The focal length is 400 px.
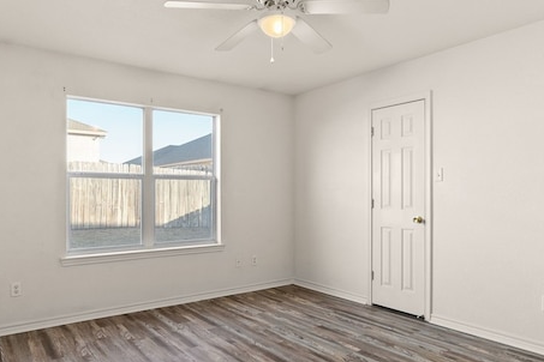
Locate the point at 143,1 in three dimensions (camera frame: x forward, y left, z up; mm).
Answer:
(2891, 900, 1254)

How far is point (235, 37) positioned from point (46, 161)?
2.24m

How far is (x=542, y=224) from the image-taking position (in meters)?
3.11

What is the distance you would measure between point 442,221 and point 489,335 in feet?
3.44

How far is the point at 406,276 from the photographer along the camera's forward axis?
13.4 ft

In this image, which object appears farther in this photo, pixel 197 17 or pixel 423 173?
pixel 423 173

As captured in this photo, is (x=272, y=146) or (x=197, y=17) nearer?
(x=197, y=17)

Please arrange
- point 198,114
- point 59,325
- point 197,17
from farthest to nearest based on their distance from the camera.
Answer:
point 198,114 > point 59,325 > point 197,17

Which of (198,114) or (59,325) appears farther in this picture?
(198,114)

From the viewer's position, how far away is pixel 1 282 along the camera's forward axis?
3543 mm

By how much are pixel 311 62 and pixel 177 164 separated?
1.90 meters

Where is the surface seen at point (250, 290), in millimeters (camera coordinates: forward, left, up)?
(5097, 275, -1408)

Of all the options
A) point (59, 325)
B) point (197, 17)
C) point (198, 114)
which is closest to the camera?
point (197, 17)

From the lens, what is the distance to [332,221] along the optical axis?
16.4 feet

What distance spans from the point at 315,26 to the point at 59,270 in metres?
3.21

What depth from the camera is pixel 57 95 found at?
12.8ft

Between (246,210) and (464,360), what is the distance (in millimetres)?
2983

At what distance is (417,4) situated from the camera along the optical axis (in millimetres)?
2914

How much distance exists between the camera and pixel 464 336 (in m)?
3.44

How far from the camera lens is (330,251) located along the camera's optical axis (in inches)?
197

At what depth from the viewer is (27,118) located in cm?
373

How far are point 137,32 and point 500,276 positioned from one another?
3659 millimetres

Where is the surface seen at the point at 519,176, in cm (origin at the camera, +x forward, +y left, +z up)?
(326, -201, 3)
